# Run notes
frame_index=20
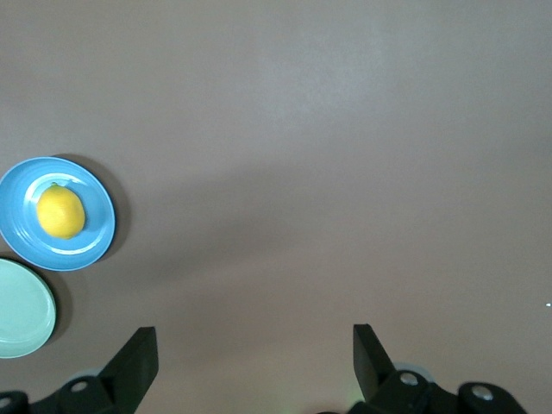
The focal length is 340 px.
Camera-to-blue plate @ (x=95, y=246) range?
The range from the camera to the blue plate @ (x=95, y=246) is 576mm.
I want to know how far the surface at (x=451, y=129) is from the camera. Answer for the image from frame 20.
From where the picture was taken, the surface at (x=451, y=129) is about 551mm away.
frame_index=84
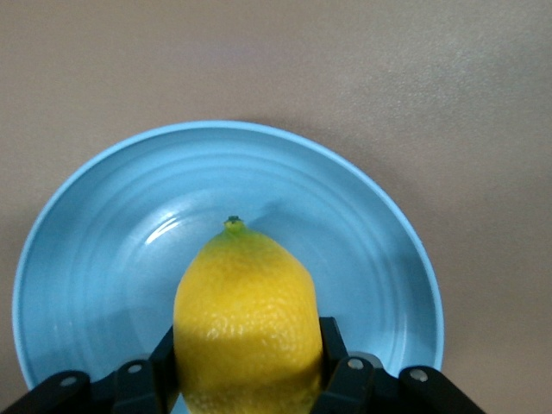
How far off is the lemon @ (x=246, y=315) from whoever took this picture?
The lemon @ (x=246, y=315) is at a depth of 112mm.
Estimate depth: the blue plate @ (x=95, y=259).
The depth of the blue plate @ (x=95, y=259) is 163mm.
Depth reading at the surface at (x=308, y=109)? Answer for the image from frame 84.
The estimated depth of the surface at (x=308, y=109) from the camera is 159mm.
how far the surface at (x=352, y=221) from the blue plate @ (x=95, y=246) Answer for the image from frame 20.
Measured point to point, the surface at (x=352, y=221) and the blue plate @ (x=95, y=246) are 450mm apart.
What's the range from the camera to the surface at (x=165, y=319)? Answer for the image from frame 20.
Measured from the camera, the surface at (x=165, y=319) is 627mm away.
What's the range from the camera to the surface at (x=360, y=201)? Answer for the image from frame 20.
The camera sees the surface at (x=360, y=201) at a depth of 578mm.
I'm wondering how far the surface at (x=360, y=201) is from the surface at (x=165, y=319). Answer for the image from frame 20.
The surface at (x=165, y=319) and the surface at (x=360, y=201) sit about 423mm from each other.
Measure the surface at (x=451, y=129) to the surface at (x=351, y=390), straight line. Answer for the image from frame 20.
From the surface at (x=451, y=129) to the surface at (x=351, y=390) it is 530mm.
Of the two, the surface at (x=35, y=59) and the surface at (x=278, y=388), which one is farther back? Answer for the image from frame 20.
Looking at the surface at (x=35, y=59) and the surface at (x=278, y=388), the one further back is the surface at (x=278, y=388).
